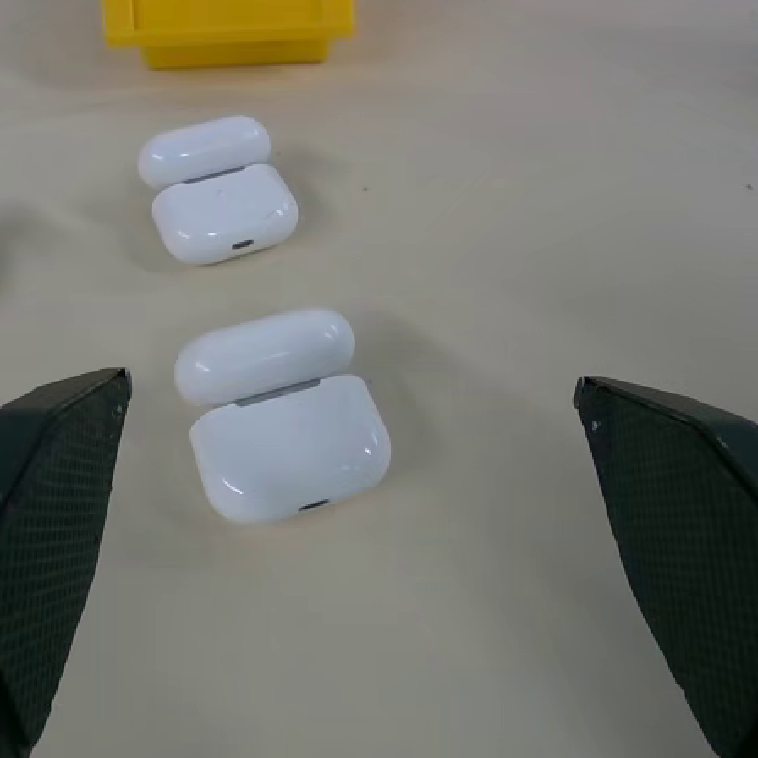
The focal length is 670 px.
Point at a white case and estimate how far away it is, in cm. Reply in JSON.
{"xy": [295, 444], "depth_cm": 18.2}
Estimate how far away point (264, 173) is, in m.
0.257
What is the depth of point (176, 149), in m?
0.248
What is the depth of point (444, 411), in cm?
20.3
